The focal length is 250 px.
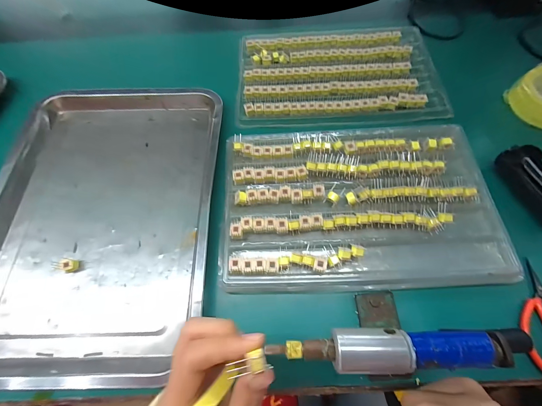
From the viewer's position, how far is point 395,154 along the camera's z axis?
32.2cm

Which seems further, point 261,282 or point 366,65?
point 366,65

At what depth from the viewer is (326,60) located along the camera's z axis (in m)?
0.420

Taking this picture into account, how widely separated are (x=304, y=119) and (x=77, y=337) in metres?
0.398

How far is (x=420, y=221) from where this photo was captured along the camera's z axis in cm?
28.4

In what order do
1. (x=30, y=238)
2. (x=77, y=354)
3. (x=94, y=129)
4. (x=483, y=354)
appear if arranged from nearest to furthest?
(x=483, y=354), (x=77, y=354), (x=30, y=238), (x=94, y=129)

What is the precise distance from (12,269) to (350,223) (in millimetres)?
409

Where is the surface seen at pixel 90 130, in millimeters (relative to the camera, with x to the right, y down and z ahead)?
(-282, -113, 386)

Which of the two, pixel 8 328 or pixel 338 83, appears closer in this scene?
pixel 8 328

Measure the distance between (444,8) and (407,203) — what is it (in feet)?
1.487

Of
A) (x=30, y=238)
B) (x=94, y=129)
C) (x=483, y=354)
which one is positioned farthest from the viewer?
(x=94, y=129)

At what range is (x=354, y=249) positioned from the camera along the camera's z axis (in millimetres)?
271

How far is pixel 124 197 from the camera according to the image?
1.121 ft

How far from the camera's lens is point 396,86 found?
15.19 inches

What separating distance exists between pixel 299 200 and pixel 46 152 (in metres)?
0.376

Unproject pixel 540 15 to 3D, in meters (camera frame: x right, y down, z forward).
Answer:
(0.457, -0.318, 0.419)

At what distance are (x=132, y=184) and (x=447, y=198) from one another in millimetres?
412

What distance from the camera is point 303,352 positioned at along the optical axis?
0.153m

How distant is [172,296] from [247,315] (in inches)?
3.38

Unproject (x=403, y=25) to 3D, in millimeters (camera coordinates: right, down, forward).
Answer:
(250, -334, 466)

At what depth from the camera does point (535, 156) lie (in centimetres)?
32.0

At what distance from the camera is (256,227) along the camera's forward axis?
29.0cm

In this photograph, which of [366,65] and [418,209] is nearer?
[418,209]
